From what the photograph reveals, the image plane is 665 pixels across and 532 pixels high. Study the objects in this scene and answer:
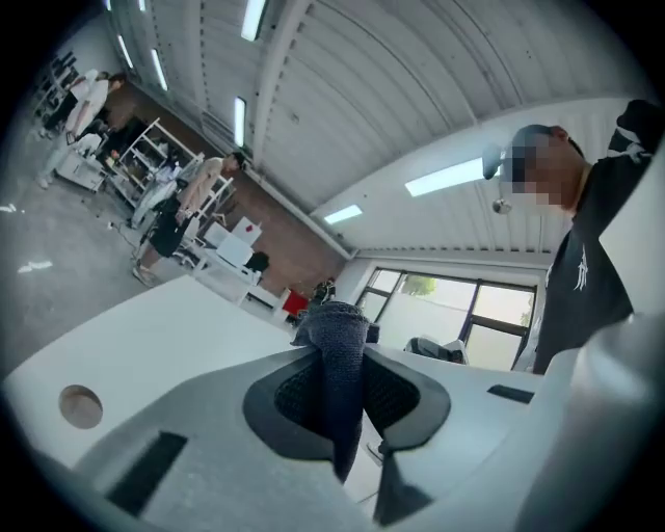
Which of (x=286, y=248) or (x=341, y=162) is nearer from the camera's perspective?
(x=341, y=162)

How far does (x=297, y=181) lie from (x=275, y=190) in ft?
2.059

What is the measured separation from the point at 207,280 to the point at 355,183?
2289 mm

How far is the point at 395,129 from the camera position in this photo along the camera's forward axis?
136.2cm

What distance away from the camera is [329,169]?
2.537 meters

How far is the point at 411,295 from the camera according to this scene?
3.048m

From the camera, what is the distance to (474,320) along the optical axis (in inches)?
74.15

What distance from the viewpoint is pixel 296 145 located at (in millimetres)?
2355

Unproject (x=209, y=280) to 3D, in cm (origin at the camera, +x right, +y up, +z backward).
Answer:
(-127.5, -14.6, -131.1)

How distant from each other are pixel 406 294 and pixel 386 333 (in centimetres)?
91.5

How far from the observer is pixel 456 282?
2.464m

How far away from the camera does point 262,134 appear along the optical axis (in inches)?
91.92

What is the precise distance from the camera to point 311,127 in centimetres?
186.4

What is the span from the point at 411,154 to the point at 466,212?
3.632 ft

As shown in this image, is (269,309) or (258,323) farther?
(269,309)

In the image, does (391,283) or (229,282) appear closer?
(229,282)

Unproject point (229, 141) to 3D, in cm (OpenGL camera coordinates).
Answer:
(-259.6, 297.0, -274.2)
